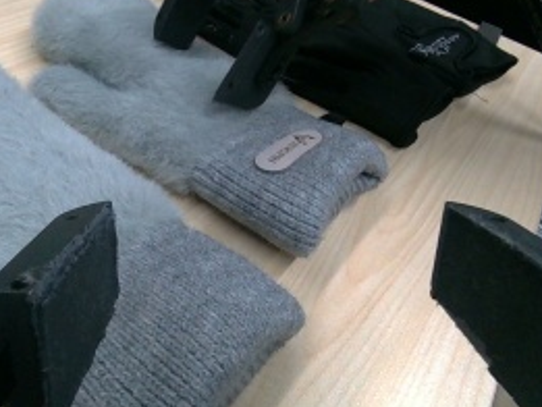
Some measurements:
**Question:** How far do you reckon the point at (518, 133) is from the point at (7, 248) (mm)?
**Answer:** 319 millimetres.

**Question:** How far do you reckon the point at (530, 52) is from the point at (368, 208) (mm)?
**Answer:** 292 millimetres.

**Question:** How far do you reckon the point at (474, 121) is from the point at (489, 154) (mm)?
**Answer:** 35 millimetres.

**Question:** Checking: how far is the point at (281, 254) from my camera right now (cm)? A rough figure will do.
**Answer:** 20 centimetres.

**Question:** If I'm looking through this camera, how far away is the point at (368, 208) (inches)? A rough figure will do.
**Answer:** 9 inches.

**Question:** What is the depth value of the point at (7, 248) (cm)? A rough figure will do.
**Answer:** 15 centimetres.

